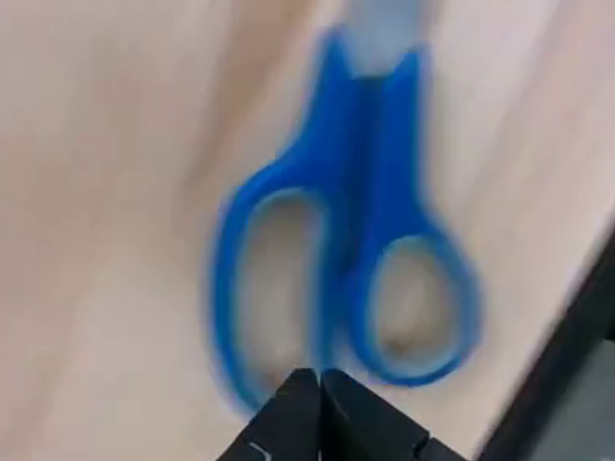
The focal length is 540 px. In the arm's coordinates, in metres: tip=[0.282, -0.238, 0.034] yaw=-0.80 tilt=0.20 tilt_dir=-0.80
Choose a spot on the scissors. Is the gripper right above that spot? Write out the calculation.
Scissors: at (347, 164)
Spot straight below the gripper: (282, 316)
Error right in the image: about 0.016 m
Error up in the image: about 0.041 m
Image right, in the arm's axes = (cos(yaw), sin(yaw)) = (cos(-0.80), sin(-0.80)) = (0.697, -0.717)
Image up, in the arm's axes = (-sin(yaw), cos(yaw)) = (0.717, 0.697)
Move = error right * image right + error up * image up = 0.016 * (0.697, -0.717) + 0.041 * (0.717, 0.697) = (0.041, 0.017) m
Goal = tip + move = (0.282, -0.238) + (0.041, 0.017) = (0.323, -0.221) m
Length of the move = sqrt(0.041^2 + 0.017^2) = 0.044 m
Lined up (within 0.02 m)? 0.044 >= 0.02, so no
